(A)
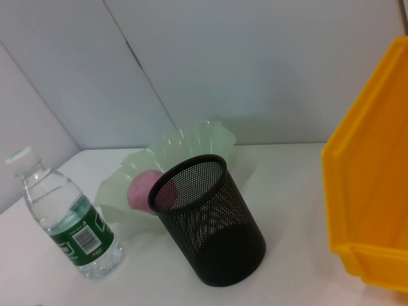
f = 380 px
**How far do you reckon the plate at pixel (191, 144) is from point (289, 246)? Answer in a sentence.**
It comes to 0.270 meters.

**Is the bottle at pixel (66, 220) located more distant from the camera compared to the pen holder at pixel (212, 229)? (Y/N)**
Y.

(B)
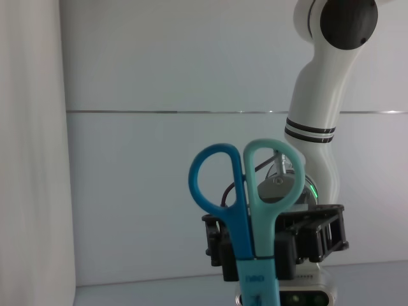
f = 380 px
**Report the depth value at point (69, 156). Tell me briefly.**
Somewhere near 0.770 meters.

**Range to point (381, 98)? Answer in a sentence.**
Its depth is about 0.853 meters.

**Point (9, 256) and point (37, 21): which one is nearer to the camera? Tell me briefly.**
point (9, 256)

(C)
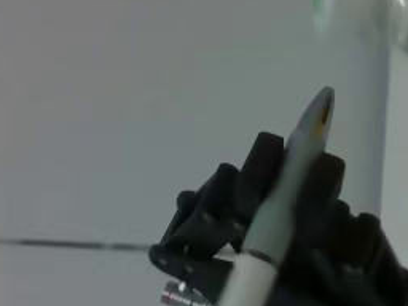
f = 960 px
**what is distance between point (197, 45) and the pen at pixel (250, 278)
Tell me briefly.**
About 0.511 meters apart.

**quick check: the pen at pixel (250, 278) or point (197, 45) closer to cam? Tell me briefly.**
Should be the pen at pixel (250, 278).

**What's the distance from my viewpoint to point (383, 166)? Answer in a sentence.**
It's 0.854 meters away.

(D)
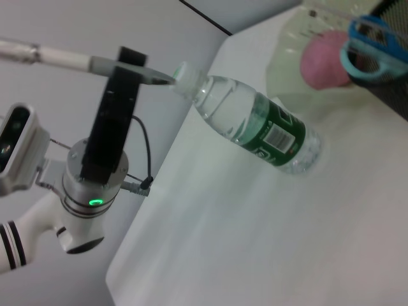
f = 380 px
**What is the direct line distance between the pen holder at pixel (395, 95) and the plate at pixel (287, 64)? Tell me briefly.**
Around 0.260 meters, point to point.

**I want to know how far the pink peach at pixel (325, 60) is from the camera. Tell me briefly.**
0.409 meters from the camera.

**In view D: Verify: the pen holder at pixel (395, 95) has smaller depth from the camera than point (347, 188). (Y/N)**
Y.

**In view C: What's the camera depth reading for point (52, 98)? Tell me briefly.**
Maybe 0.837 meters.

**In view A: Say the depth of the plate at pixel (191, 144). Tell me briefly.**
Maybe 0.601 meters.

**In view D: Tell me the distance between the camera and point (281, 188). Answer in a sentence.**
That's 0.454 meters.

